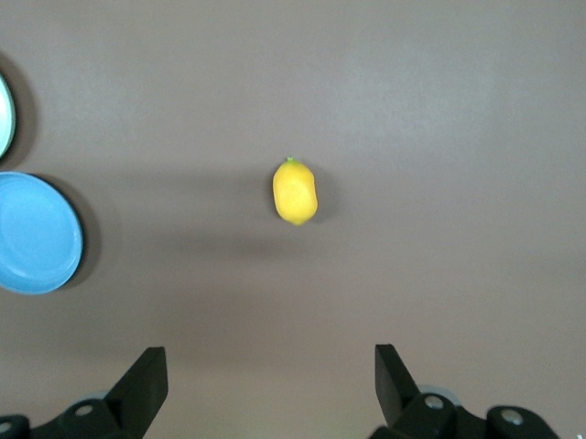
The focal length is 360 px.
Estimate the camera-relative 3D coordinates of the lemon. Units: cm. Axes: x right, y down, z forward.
[-0.1, -4.9, 45.7]
